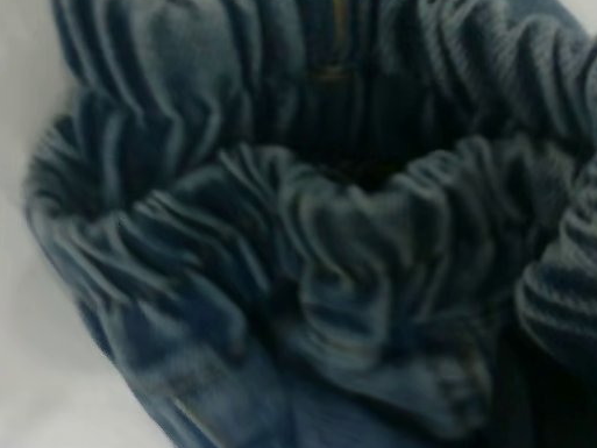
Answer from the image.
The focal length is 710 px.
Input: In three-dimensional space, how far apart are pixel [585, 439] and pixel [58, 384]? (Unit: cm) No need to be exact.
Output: 12 cm
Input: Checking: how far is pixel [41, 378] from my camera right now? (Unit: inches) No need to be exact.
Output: Pixel [41, 378] sits about 6 in away.
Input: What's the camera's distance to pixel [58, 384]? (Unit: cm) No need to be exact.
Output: Maybe 16 cm.
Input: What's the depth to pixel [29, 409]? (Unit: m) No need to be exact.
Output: 0.16 m from the camera.
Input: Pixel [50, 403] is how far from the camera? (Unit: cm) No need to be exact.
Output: 16 cm or so.
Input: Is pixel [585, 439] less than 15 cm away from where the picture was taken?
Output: yep
